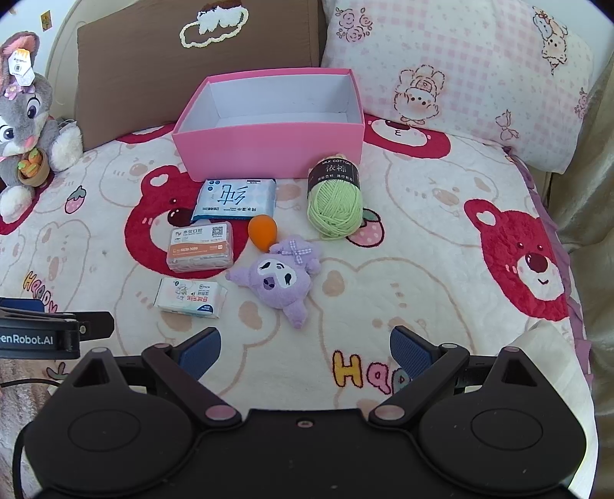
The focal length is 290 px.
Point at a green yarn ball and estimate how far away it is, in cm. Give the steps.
Location: (333, 201)
Edge pixels: (307, 209), (362, 209)
Size in the image = 362 - 307 = 55 px
Real size ≈ 7.1 cm
Distance from the camera = focal length × real size / size in the image = 290 × 7.1 / 55 = 37.4 cm
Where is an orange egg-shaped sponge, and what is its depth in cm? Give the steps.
Location: (263, 227)
Edge pixels: (253, 242), (273, 219)
Size in the image = √((273 - 253)² + (242 - 219)²) = 30 px
Real size ≈ 4.2 cm
Distance from the camera = focal length × real size / size in the image = 290 × 4.2 / 30 = 40.6 cm
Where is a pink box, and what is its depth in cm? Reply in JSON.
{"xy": [310, 106], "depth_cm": 52.7}
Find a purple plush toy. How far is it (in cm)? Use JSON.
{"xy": [278, 278], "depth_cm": 32.4}
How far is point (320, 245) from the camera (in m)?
0.390
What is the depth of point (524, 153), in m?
0.483
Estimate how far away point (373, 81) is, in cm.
46.2
